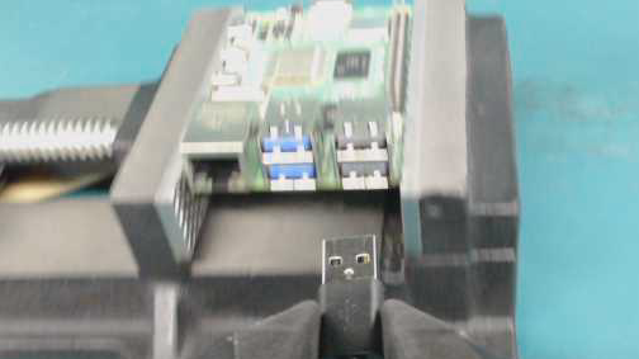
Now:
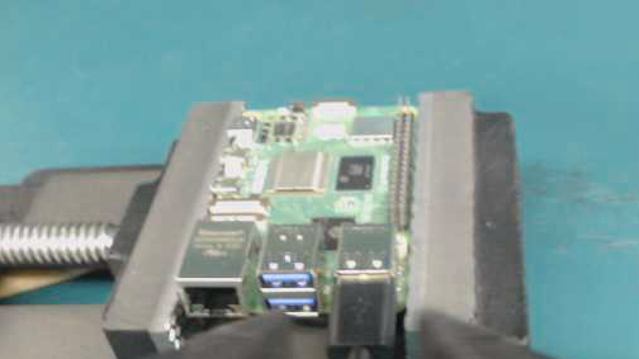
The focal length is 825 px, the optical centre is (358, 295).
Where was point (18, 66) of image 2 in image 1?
[17, 0]
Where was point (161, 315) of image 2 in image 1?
[166, 185]
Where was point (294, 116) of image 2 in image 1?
[293, 15]
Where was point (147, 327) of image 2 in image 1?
[153, 198]
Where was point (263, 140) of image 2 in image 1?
[262, 37]
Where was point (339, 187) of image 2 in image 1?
[336, 77]
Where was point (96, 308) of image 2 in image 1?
[104, 200]
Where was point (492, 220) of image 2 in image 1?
[484, 105]
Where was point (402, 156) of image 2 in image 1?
[397, 50]
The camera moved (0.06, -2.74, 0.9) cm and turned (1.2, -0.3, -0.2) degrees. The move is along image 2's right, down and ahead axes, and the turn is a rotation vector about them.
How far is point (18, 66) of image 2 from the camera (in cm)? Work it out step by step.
Same point in image 1: (17, 0)
Lens distortion: small
Corrected for the turn = (17, 0) rotated by (-1.2, 0.3, 0.2) degrees = (25, 19)
Parallax in y = 19 - 66 = -47 px
Pixels from centre = 19 - 295 = -276 px
Depth = (focal length * move down - pixels from centre * move ahead) / parallax = (825 * (-2.74) - (-276) * 0.9) / (-47) = (-2260.5 - (-248.4)) / (-47) = -2012.1 / (-47) = 42.8 cm
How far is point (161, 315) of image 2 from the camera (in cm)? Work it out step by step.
Same point in image 1: (166, 185)
Lens distortion: small
Corrected for the turn = (166, 185) rotated by (-1.2, 0.3, 0.2) degrees = (171, 202)
Parallax in y = 202 - 315 = -113 px
Pixels from centre = 202 - 295 = -93 px
Depth = (focal length * move down - pixels from centre * move ahead) / parallax = (825 * (-2.74) - (-93) * 0.9) / (-113) = (-2260.5 - (-83.7)) / (-113) = -2176.8 / (-113) = 19.3 cm
